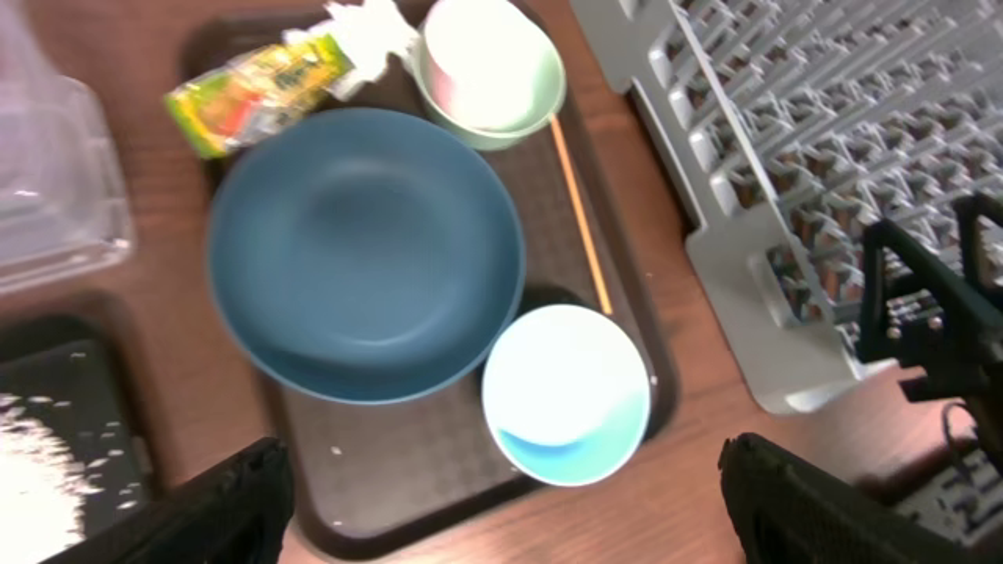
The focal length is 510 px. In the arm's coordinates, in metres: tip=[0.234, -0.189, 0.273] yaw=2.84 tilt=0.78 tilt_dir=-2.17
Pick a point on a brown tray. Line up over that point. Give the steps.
Brown tray: pixel (401, 464)
Spot straight below the gripper: (390, 438)
Gap right in the picture ≈ 0.009 m
Gap up in the picture ≈ -0.017 m
Picture right, in the arm's axes = (cos(yaw), sin(yaw)) = (cos(2.84), sin(2.84)) = (-0.955, 0.297)
Picture up, in the arm's axes = (-sin(yaw), cos(yaw)) = (-0.297, -0.955)
Move = gap right * picture right + gap up * picture up = 0.009 * (-0.955, 0.297) + (-0.017) * (-0.297, -0.955) = (-0.004, 0.019) m
New position = tip + move = (0.234, -0.189) + (-0.004, 0.019) = (0.230, -0.170) m
Length of the move = sqrt((-0.004)^2 + 0.019^2) = 0.019 m
Lined up before the move (within 0.02 m)? 0.019 < 0.02, so yes
